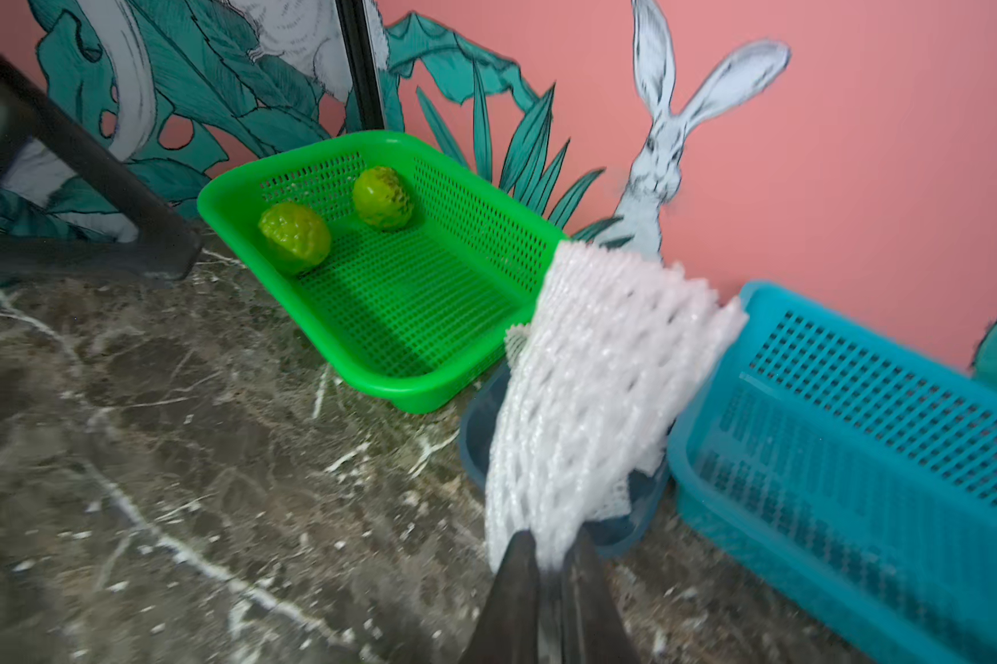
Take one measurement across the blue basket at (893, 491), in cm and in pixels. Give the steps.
True size ≈ 24.7 cm
Edges: (842, 634), (966, 378)
Size in the image = √((966 − 842)² + (634 − 378)²) = 284 px
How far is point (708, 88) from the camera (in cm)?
39.6
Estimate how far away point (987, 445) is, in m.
0.362
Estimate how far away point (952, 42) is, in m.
0.292
